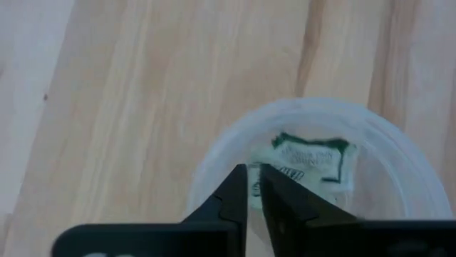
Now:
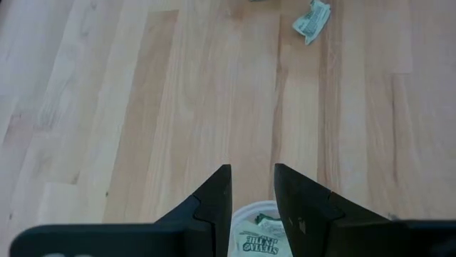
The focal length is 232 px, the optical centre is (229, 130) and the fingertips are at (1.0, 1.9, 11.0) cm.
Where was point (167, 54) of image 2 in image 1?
out of view
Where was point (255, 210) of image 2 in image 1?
[274, 124]
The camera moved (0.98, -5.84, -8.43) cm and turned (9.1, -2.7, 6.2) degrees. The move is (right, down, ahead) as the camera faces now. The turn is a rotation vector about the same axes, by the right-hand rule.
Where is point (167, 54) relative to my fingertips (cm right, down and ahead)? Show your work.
Match in image 1: out of view, so can't triangulate
Estimated depth ≈ 30.7 cm
Right of the camera ≈ -8.4 cm
Down from the camera ≈ -10.2 cm
Offset = (right, down, depth) − fingertips = (-8.4, -10.2, 30.7) − (1.0, 1.9, 11.0) = (-9.4, -12.1, 19.7) cm
Would closing now pinch that exact spot? no
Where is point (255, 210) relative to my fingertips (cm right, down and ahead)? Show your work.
Match in image 1: (274, 124)
Lens distortion: small
Without the rotation = (274, 124) rotated by (-9.1, 2.7, -6.2) degrees = (287, 156)
Parallax in y = 156 − 210 = -54 px
Pixels from centre = 156 − 130 = 26 px
Depth = (focal length × move down − pixels from centre × move ahead) ÷ parallax = (232 × (-5.84) − 26 × (-8.43)) ÷ (-54) = (-1354.88 − (-219.18)) ÷ (-54) = -1135.7 ÷ (-54) = 21.0 cm
Right of the camera = (x − centre x) × depth ÷ focal length = (255 − 229) × 21.0 ÷ 232 = 2.4 cm
Down from the camera = (y − centre y) × depth ÷ focal length = (210 − 130) × 21.0 ÷ 232 = 7.2 cm
Offset = (right, down, depth) − fingertips = (2.4, 7.2, 21.0) − (1.0, 1.9, 11.0) = (1.4, 5.3, 10.0) cm
Would closing now pinch that exact spot? no
